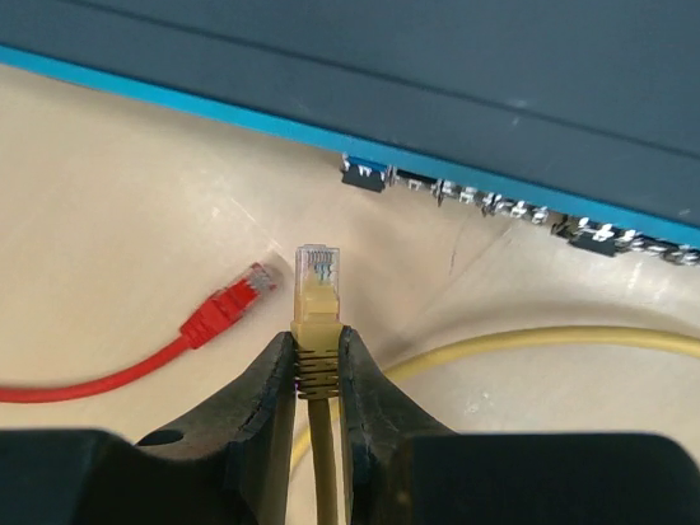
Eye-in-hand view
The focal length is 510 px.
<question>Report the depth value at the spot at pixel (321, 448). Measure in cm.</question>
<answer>13.9 centimetres</answer>
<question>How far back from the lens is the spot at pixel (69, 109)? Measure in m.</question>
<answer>0.186 metres</answer>
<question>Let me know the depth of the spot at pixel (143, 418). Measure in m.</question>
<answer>0.206 metres</answer>
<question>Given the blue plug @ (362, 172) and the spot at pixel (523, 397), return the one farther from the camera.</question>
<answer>the spot at pixel (523, 397)</answer>
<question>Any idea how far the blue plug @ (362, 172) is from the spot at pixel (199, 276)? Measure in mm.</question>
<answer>83 millimetres</answer>
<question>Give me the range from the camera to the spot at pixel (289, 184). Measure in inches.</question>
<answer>7.2 inches</answer>
